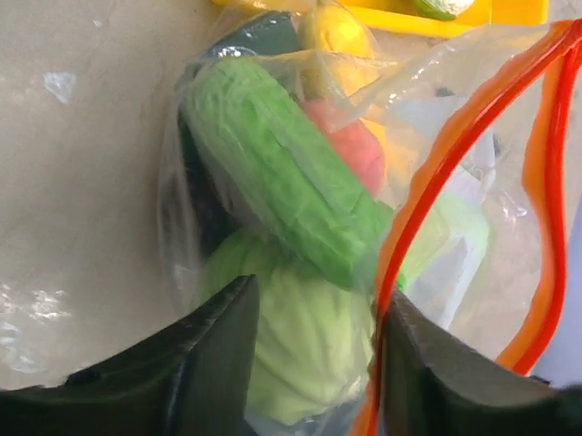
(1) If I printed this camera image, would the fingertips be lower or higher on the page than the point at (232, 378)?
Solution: higher
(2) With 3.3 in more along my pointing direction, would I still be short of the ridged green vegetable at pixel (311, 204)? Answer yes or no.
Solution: no
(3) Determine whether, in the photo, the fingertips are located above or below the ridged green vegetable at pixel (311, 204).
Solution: below
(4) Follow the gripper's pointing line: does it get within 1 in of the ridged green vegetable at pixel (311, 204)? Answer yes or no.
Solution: yes
